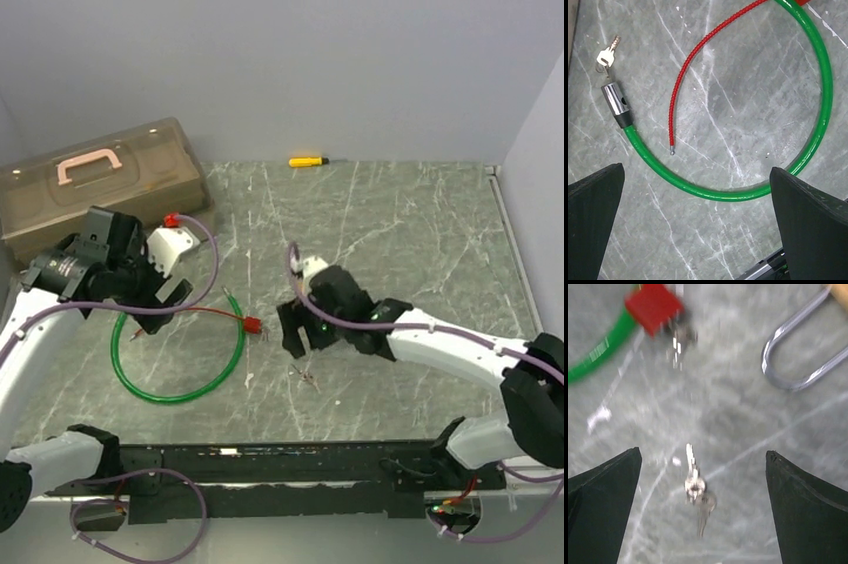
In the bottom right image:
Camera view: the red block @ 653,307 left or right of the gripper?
left
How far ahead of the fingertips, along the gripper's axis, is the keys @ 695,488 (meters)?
0.019
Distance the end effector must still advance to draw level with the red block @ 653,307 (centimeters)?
10.0
